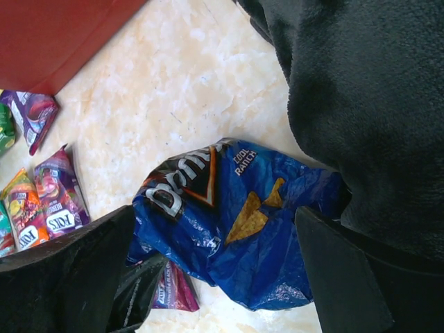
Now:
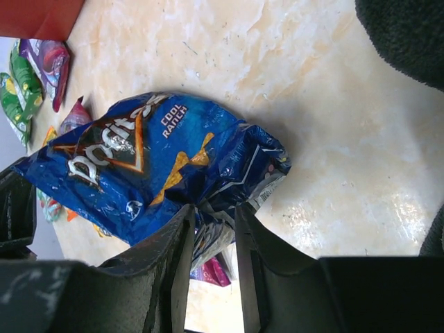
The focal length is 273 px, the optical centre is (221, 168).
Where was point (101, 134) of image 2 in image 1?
moved
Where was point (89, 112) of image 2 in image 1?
[70, 158]
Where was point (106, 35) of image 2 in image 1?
[99, 96]
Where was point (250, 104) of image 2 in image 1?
hidden
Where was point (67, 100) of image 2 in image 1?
[45, 145]
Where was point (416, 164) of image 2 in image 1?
hidden
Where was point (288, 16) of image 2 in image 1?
[250, 107]
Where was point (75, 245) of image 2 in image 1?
hidden
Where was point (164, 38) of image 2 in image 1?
[154, 107]
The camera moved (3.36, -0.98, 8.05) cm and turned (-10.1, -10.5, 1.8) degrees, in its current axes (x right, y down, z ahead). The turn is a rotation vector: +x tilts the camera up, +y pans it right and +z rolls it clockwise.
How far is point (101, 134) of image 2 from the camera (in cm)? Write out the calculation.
Same point in image 1: it moved, so can't triangulate
Depth by eye ≈ 26.3 cm
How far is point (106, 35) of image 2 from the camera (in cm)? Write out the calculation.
Same point in image 1: (99, 96)
Lens distortion: small
With the camera's turn undone = (99, 96) rotated by (10.1, 10.5, -1.8) degrees = (147, 51)
Parallax in x = 147 − 106 = 41 px
Pixels from centre = 147 − 221 = -74 px
Depth = (focal length × move right − pixels from centre × move ahead) / parallax = (273 × 3.36 − (-74) × 8.05) / 41 = (917.28 − (-595.7)) / 41 = 1512.98 / 41 = 36.9 cm
